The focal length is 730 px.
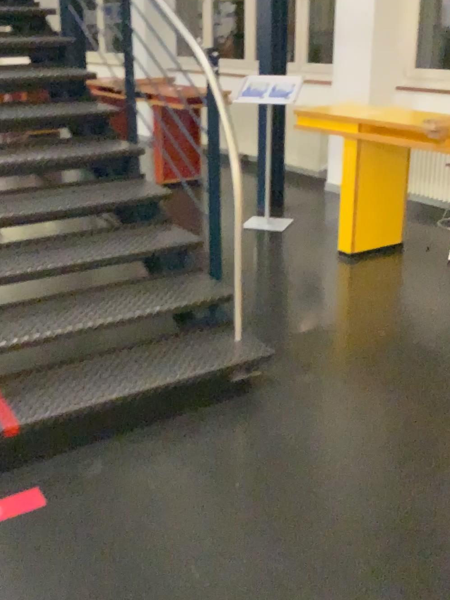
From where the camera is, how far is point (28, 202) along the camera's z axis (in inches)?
130

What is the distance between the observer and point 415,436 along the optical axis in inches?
106

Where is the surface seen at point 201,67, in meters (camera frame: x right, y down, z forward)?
(-0.10, -1.00, 3.07)

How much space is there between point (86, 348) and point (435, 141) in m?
2.22

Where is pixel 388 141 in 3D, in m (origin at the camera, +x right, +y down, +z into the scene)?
(0.94, -0.91, 4.18)

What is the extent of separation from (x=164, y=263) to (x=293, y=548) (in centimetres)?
181

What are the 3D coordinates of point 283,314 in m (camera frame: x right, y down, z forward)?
(0.30, 0.07, 3.74)

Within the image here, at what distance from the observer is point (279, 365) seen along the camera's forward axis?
324 cm

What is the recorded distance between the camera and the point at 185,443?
2651 mm

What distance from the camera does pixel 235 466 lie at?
2514mm

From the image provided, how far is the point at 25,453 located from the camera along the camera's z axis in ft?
8.50

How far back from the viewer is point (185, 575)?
2027 millimetres

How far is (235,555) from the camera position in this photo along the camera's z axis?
2.10 meters

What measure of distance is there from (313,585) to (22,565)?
2.67 ft

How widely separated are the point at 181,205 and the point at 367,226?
5.13 ft

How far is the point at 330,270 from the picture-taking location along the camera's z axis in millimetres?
4442

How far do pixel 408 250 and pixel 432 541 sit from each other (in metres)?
2.87

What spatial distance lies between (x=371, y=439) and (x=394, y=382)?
49 cm
